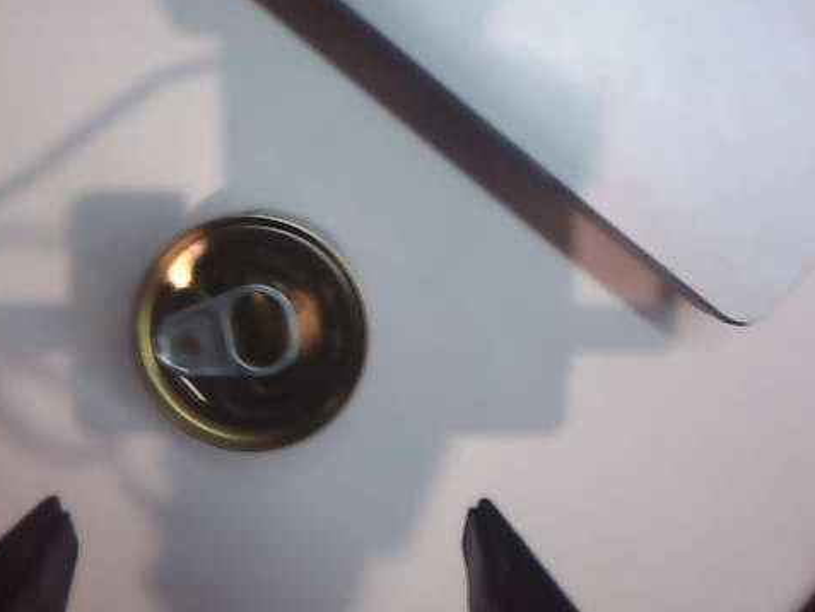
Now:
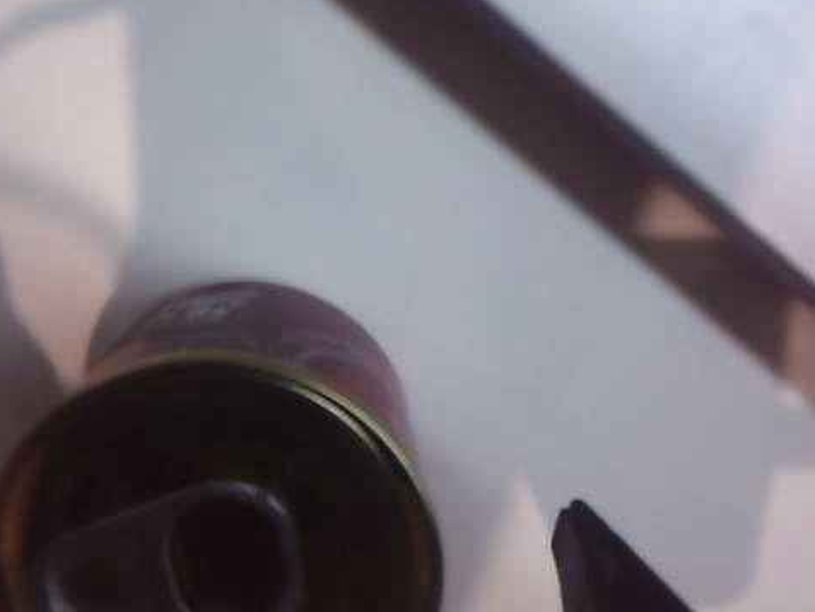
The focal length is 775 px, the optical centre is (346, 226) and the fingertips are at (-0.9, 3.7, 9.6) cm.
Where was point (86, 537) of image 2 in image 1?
[184, 317]
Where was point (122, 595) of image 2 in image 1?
[202, 351]
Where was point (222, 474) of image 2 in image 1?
[257, 282]
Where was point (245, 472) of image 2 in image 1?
[268, 282]
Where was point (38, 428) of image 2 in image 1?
[160, 257]
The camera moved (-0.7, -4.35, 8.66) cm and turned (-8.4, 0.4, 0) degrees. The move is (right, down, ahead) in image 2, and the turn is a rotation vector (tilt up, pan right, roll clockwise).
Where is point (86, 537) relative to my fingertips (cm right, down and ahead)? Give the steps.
In image 1: (184, 317)
Lens distortion: small
Without the rotation = (184, 317) rotated by (8.4, -0.4, 0) degrees = (179, 203)
Shift in y = 203 - 537 = -334 px
Pixels from centre = 203 - 226 = -23 px
Depth = (focal length * move down - pixels from centre * move ahead) / shift = (775 * (-4.35) - (-23) * 8.66) / (-334) = (-3371.25 - (-199.18)) / (-334) = -3172.07 / (-334) = 9.5 cm
Right of the camera = (x - centre x) * depth / focal length = (86 - 346) * 9.5 / 775 = -3.2 cm
Down from the camera = (y - centre y) * depth / focal length = (537 - 226) * 9.5 / 775 = 3.8 cm
Offset = (right, down, depth) - fingertips = (-3.2, 3.8, 9.5) - (-0.9, 3.7, 9.6) = (-2.3, 0.1, -0.1) cm
Between the fingers? maybe
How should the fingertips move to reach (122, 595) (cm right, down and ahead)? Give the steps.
In image 1: (202, 351)
Lens distortion: small
Without the rotation = (202, 351) rotated by (8.4, -0.4, 0) degrees = (198, 236)
Shift in y = 236 - 595 = -359 px
Pixels from centre = 236 - 226 = 10 px
Depth = (focal length * move down - pixels from centre * move ahead) / shift = (775 * (-4.35) - 10 * 8.66) / (-359) = (-3371.25 - 86.6) / (-359) = -3457.85 / (-359) = 9.6 cm
Right of the camera = (x - centre x) * depth / focal length = (122 - 346) * 9.6 / 775 = -2.8 cm
Down from the camera = (y - centre y) * depth / focal length = (595 - 226) * 9.6 / 775 = 4.6 cm
Offset = (right, down, depth) - fingertips = (-2.8, 4.6, 9.6) - (-0.9, 3.7, 9.6) = (-1.9, 0.9, 0.0) cm
Between the fingers? yes
